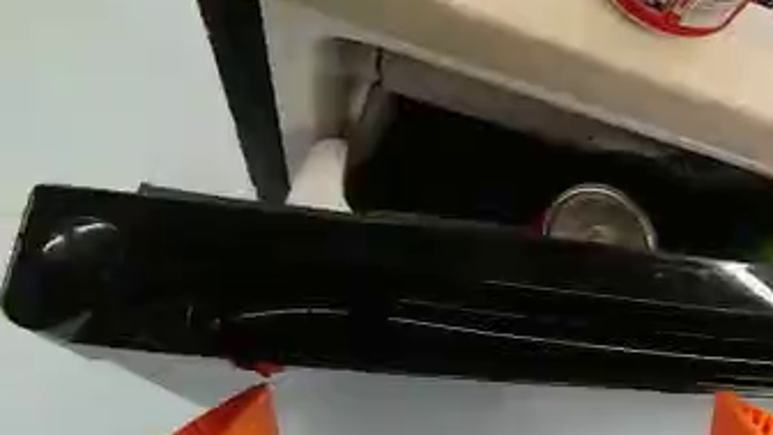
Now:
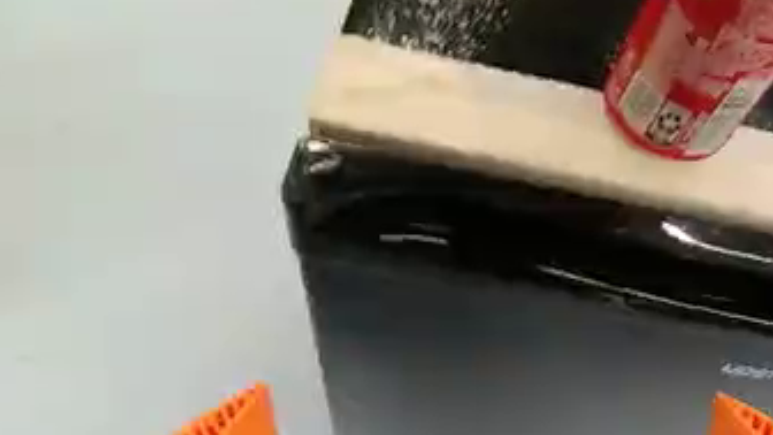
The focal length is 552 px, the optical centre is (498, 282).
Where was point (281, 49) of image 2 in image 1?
out of view
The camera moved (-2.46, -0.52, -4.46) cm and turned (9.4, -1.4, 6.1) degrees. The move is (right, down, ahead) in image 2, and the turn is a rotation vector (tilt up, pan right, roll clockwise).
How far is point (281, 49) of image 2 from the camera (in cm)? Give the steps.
Match in image 1: out of view, so can't triangulate
Depth by eye: about 129.2 cm
